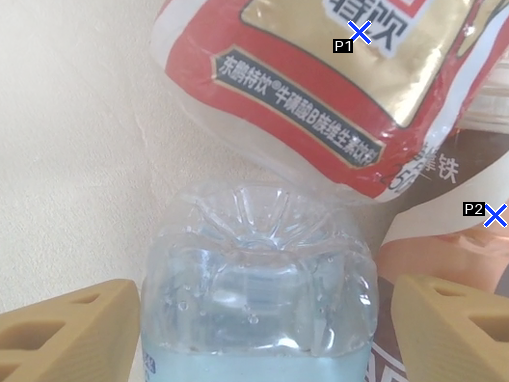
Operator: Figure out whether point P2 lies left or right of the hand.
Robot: right
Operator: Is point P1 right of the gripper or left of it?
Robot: right
